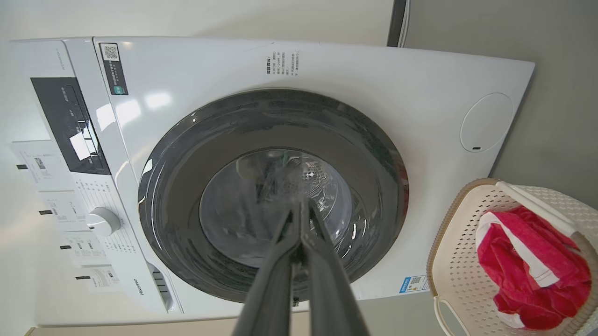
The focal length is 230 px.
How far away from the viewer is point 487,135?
0.426m

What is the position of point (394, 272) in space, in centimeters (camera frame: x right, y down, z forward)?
(23.9, 26.2, 57.4)

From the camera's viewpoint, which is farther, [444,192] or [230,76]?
[444,192]

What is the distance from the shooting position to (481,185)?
0.374 metres

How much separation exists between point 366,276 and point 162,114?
554 millimetres

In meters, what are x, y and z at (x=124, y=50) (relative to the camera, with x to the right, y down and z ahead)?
(-0.223, -0.151, 0.283)

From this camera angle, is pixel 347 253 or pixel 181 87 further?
pixel 347 253

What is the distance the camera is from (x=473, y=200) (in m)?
0.402

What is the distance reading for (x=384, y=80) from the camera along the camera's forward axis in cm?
34.6

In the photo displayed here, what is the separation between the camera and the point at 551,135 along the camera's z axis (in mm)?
389

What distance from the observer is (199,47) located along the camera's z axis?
287 mm

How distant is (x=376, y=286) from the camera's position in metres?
0.594

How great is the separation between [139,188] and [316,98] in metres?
0.298

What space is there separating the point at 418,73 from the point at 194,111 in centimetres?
33.6

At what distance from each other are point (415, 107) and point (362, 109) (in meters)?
0.097

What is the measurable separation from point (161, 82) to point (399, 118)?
0.364 m

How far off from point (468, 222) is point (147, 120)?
1.895 feet

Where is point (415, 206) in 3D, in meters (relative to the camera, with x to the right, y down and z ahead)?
(0.241, 0.079, 0.477)

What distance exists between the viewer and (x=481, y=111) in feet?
1.318

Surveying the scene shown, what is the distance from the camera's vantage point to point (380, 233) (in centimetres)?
46.9
